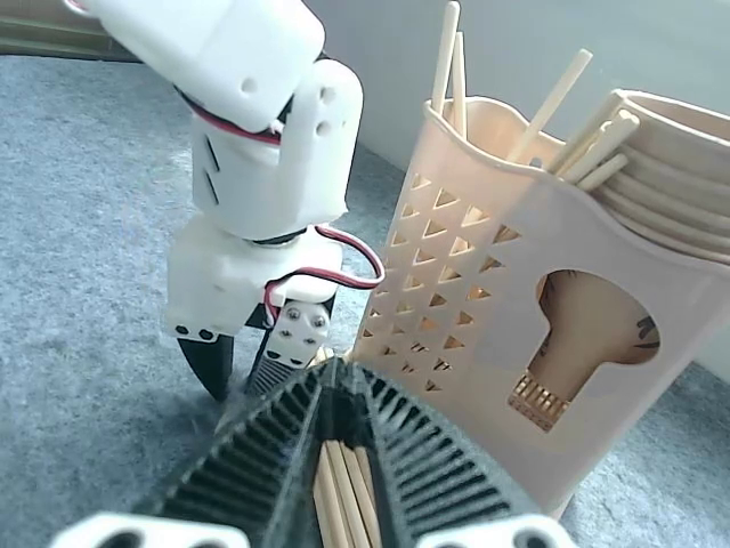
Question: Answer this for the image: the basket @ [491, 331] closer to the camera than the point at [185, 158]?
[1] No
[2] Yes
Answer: 2

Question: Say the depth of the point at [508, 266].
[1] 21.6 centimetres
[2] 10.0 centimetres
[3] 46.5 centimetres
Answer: 1

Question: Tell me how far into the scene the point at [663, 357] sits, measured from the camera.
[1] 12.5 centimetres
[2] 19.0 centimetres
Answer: 2

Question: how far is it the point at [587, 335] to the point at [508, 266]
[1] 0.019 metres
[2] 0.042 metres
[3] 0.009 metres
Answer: 2

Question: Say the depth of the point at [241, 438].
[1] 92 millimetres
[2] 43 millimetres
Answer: 1

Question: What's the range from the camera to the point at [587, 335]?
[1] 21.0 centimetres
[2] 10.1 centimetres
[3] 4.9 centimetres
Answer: 1

